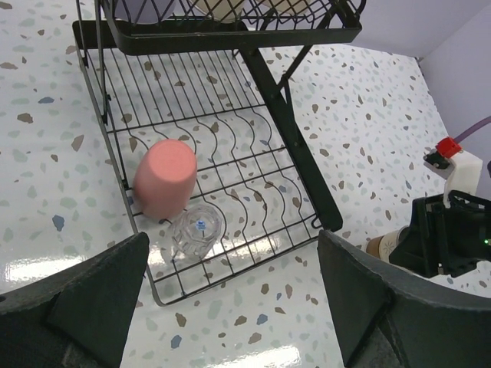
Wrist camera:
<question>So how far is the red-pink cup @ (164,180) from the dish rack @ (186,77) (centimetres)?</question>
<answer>Around 28.8 cm</answer>
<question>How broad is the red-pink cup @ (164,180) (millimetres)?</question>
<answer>Around 64 mm</answer>
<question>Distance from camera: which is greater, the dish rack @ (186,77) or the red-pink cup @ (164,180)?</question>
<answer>The dish rack</answer>
